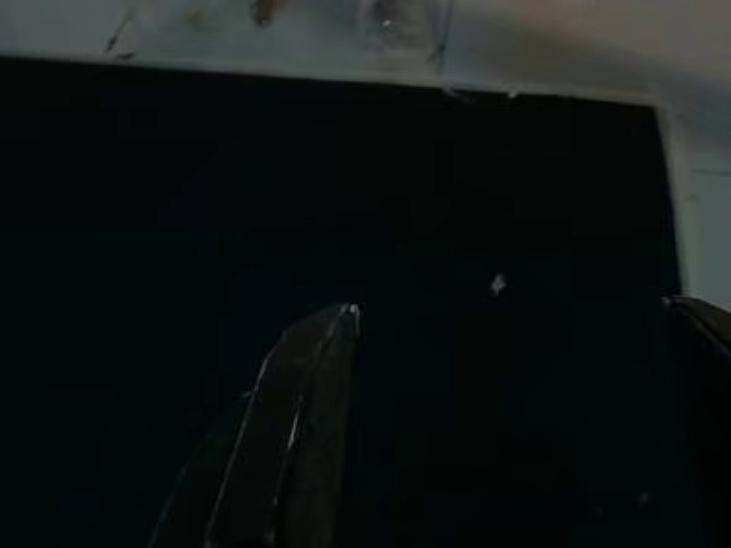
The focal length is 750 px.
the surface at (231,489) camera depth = 7.5 centimeters
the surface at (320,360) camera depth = 9.0 centimeters
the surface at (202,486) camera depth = 7.6 centimeters
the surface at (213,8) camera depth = 123.4 centimeters
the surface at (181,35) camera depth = 119.8 centimeters
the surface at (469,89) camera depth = 110.1 centimeters
